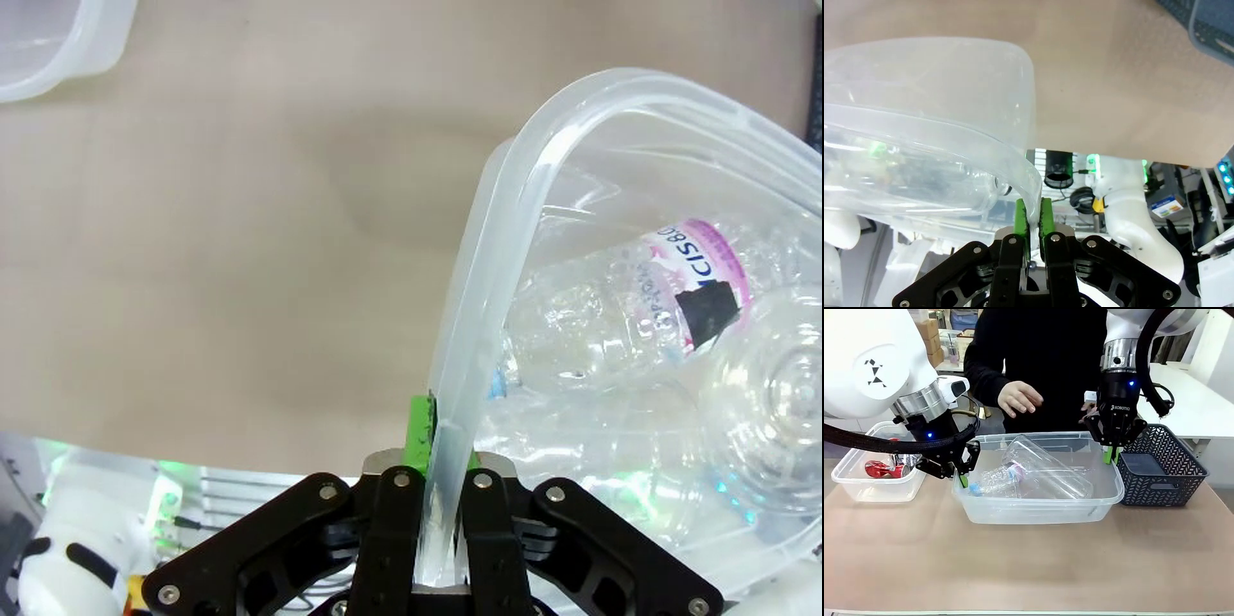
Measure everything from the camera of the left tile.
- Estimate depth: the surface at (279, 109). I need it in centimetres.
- Around 26.8 centimetres.
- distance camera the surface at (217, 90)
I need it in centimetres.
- Maybe 25.5 centimetres.
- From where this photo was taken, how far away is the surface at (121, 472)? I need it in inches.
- About 17.1 inches.
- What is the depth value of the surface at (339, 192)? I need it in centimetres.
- Around 29.6 centimetres.
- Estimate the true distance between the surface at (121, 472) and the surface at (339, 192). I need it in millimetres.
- They're about 406 millimetres apart.
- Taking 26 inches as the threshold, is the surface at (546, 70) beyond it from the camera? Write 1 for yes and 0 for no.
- 0
